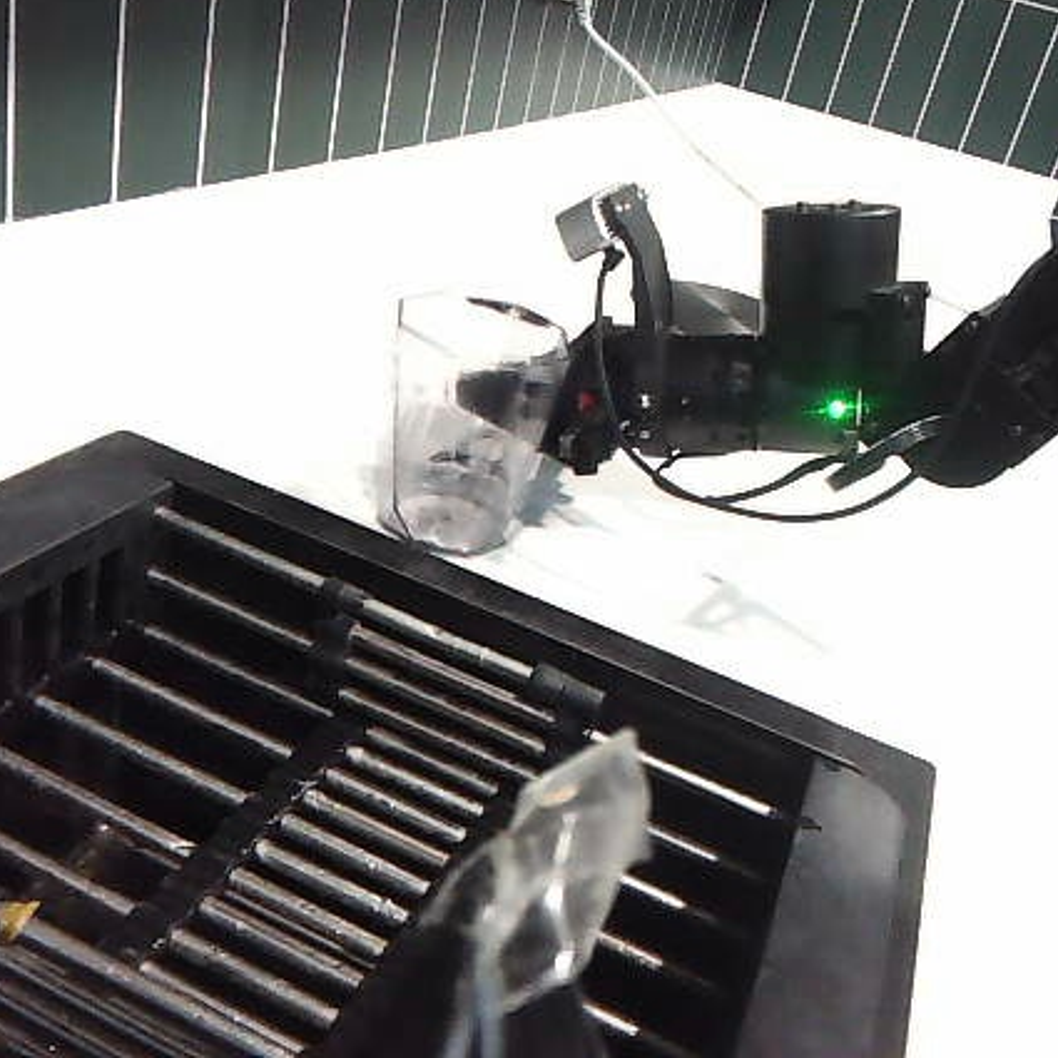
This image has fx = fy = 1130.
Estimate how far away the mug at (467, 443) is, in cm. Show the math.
True span: about 12.1 cm
Edge pixels: (452, 553), (488, 297)
Span in pixels = sqrt((488 - 452)^2 + (553 - 297)^2) = 259 px
Depth = focal length * true span / span in pixels = 1130 * 12.1 / 259 = 52.8 cm
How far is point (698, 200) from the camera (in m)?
1.24
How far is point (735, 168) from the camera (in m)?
1.40
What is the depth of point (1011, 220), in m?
1.58
